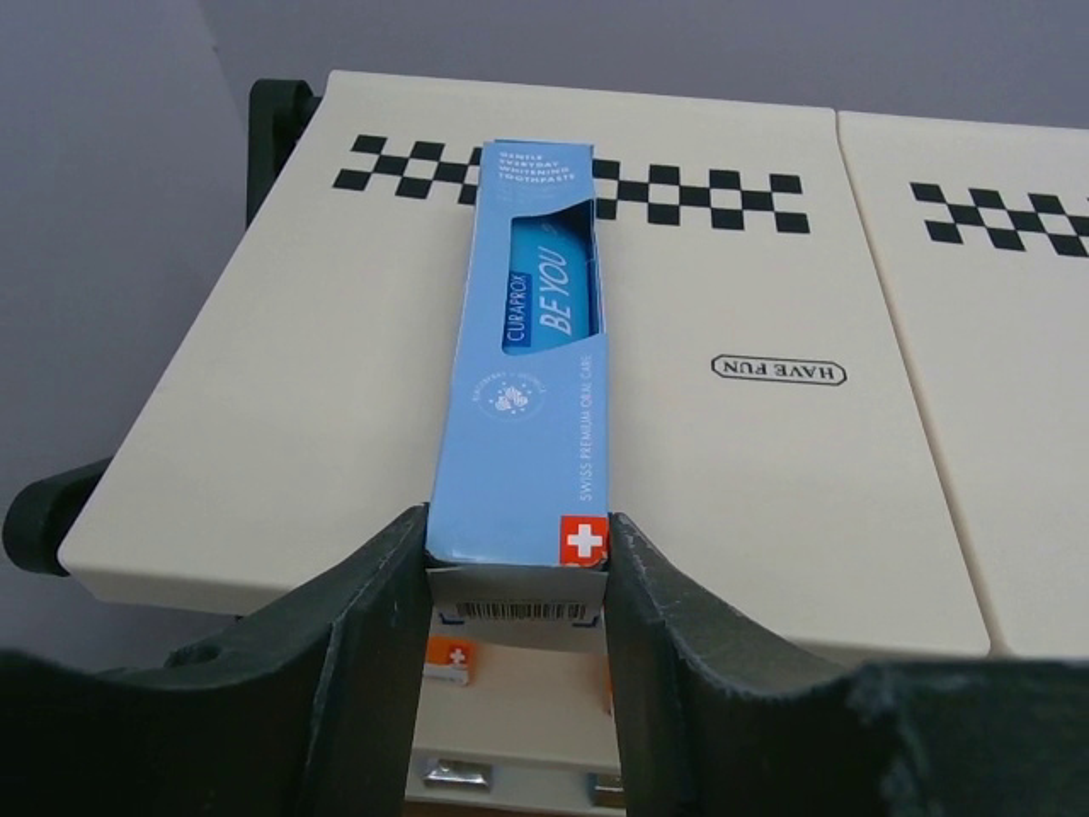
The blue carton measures 4 centimetres across.
